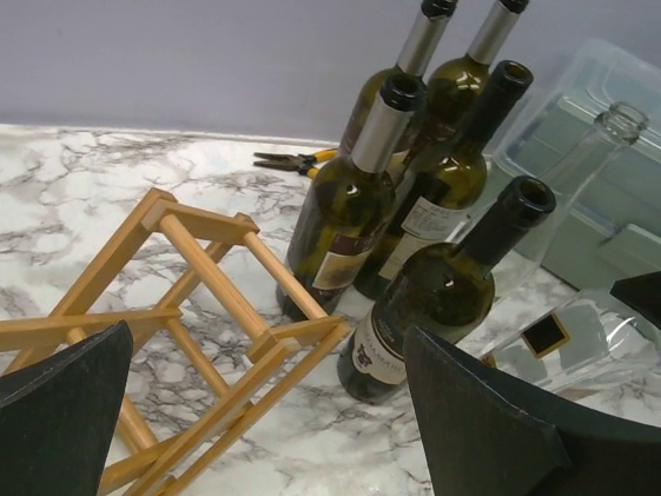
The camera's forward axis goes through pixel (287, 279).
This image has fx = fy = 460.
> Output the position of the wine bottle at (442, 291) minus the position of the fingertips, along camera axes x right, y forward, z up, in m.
0.117, 0.181, 0.010
